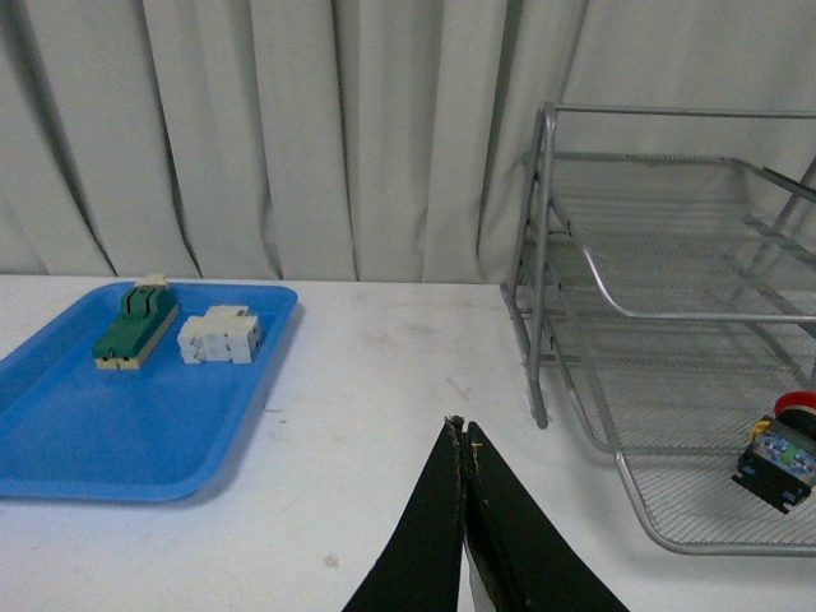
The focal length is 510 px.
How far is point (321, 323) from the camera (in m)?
0.633
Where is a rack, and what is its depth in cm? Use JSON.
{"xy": [546, 267], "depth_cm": 48.1}
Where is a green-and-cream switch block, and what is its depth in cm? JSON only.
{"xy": [134, 329], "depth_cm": 55.7}
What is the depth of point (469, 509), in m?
0.080
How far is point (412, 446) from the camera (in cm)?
45.7
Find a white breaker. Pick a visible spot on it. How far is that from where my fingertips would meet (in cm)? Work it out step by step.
Where the fingertips would meet: pixel (452, 420), depth ≈ 10.2 cm
White breaker: pixel (218, 337), depth ≈ 54.3 cm
Ahead = object depth - fingertip depth = 54.3 - 10.2 = 44.1 cm
Right of the fingertips ≈ -21.0 cm
Down from the fingertips ≈ 0.4 cm
Straight-line distance = √(ahead² + right² + down²) = √(44.1² + (-21.0)² + 0.4²) = 48.8 cm
